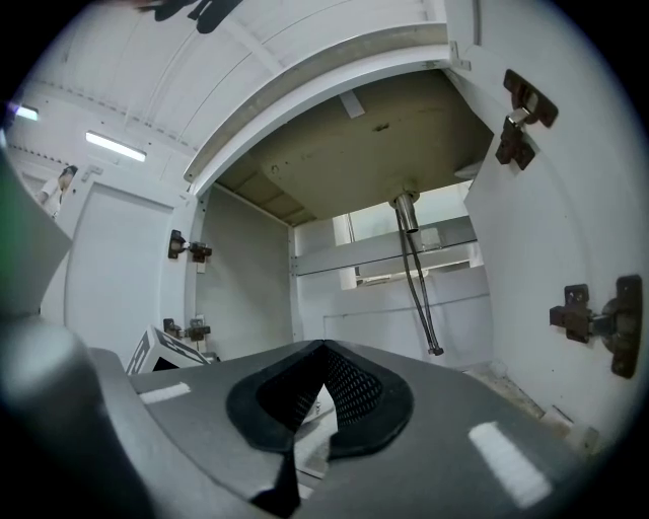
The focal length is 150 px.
which one is more distant the surface at (215, 281) or the surface at (307, 338)
Answer: the surface at (307, 338)
which is nearer, the surface at (246, 214) or the surface at (453, 237)
Answer: the surface at (453, 237)
Which has the larger distance to the camera, the surface at (440, 138) or the surface at (420, 177)?
Answer: the surface at (420, 177)
What's the distance between the surface at (237, 200) and the surface at (453, 237)? (Unit: metres)
Answer: around 0.651 metres
What's the z-distance of the surface at (237, 200) from the camera? (Unit: metres)
Answer: around 0.415 metres
